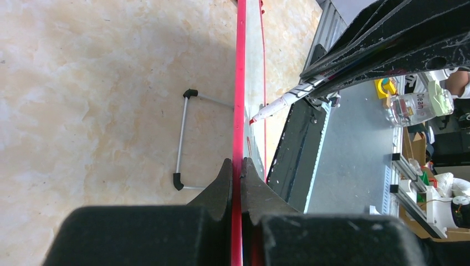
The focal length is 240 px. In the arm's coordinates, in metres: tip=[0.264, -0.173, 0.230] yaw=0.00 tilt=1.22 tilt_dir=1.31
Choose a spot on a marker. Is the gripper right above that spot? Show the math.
Marker: pixel (301, 91)
Spot straight below the gripper: (144, 181)
Gap right in the image: about 0.048 m
Gap up in the image: about 0.058 m
Image right, in the arm's axes = (cos(yaw), sin(yaw)) = (cos(0.00), sin(0.00)) = (1.000, 0.000)
Image up, in the arm's axes = (-sin(yaw), cos(yaw)) = (0.000, 1.000)
Move = gap right * image right + gap up * image up = 0.048 * (1.000, 0.000) + 0.058 * (0.000, 1.000) = (0.048, 0.058) m
New position = tip + move = (0.264, -0.173) + (0.048, 0.058) = (0.312, -0.115) m
Distance to move = sqrt(0.048^2 + 0.058^2) = 0.075 m
Lined up (within 0.02 m)? 0.075 >= 0.02, so no
